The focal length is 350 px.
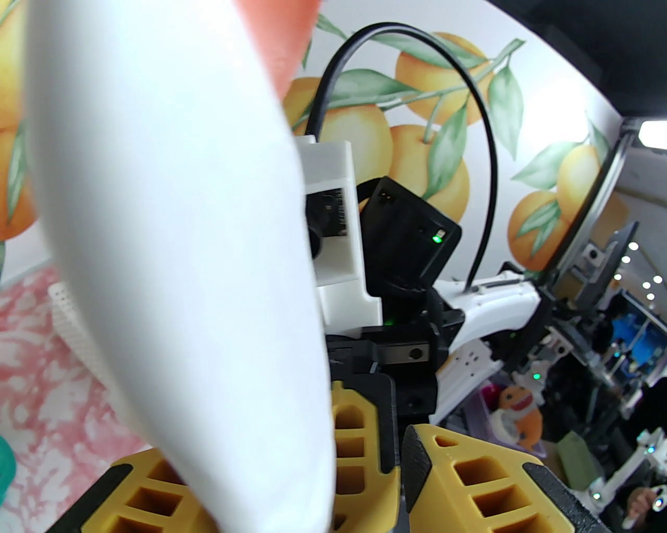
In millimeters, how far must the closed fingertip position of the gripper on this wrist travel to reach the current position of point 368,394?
33

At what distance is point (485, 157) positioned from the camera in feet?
2.08

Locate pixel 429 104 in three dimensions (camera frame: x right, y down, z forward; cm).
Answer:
(20.6, -32.2, 61.7)

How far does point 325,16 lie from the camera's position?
57.3 centimetres

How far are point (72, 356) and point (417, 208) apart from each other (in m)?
0.57

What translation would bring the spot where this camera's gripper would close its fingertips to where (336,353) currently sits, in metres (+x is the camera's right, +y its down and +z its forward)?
(0.010, -0.012, 0.044)

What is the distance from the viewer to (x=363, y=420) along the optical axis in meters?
0.11

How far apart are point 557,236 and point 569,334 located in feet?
0.73

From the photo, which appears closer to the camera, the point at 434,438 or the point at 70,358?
the point at 434,438

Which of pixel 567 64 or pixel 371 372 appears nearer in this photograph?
pixel 371 372

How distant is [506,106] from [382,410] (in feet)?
2.32

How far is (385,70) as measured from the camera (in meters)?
0.60

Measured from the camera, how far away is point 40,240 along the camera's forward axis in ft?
1.81

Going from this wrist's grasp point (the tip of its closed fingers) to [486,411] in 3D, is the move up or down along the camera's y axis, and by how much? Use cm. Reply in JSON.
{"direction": "down", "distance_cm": 33.1}

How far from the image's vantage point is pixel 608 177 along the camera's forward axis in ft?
1.88

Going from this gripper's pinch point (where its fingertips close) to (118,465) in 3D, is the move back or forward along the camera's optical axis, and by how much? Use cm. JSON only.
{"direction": "back", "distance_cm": 3.2}

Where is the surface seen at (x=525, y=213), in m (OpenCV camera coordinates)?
(0.432, -0.117, 0.661)

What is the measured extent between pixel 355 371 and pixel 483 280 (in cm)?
27.2

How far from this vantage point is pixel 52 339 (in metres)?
0.45

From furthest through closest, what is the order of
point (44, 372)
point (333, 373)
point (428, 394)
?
1. point (44, 372)
2. point (428, 394)
3. point (333, 373)

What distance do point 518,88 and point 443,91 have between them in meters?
0.17

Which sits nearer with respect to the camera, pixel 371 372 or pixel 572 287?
pixel 371 372

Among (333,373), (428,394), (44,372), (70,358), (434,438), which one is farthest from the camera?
(70,358)

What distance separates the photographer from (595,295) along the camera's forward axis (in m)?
0.53

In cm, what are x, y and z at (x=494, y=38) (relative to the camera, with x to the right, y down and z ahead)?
(35.5, -48.1, 54.1)

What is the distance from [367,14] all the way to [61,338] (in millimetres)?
836

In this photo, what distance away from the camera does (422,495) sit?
69mm
